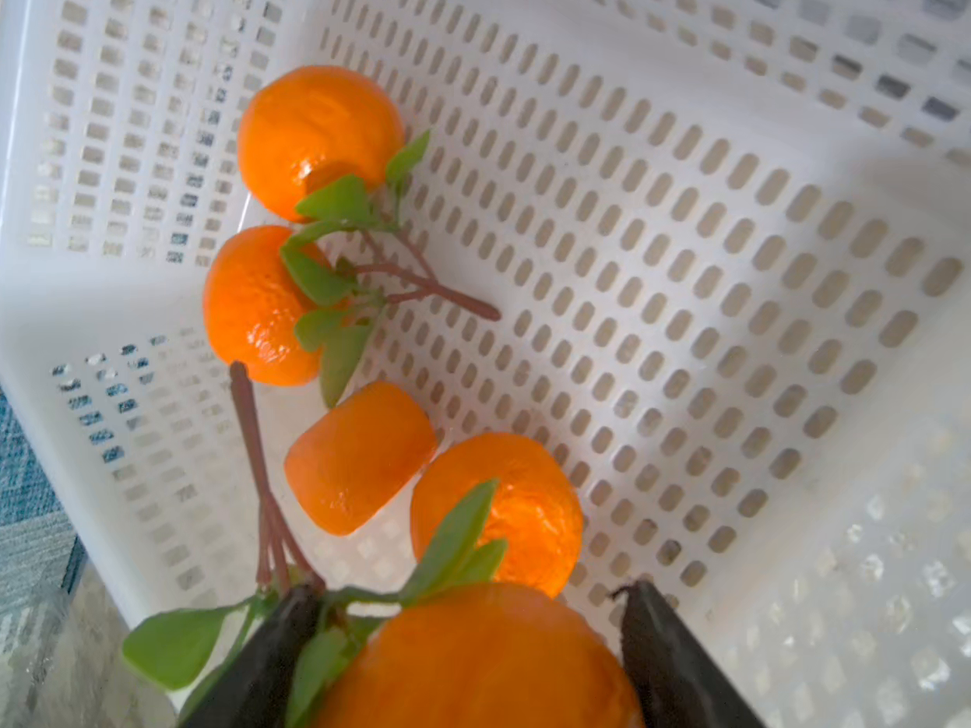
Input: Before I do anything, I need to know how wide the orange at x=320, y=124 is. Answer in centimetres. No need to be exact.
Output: ~4 cm
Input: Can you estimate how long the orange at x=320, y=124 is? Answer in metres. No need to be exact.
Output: ~0.06 m
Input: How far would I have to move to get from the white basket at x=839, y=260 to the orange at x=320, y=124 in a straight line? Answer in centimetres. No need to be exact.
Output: ~17 cm
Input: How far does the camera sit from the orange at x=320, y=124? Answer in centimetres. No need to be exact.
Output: ~18 cm
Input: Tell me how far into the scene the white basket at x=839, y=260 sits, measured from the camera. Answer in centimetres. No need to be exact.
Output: ~15 cm
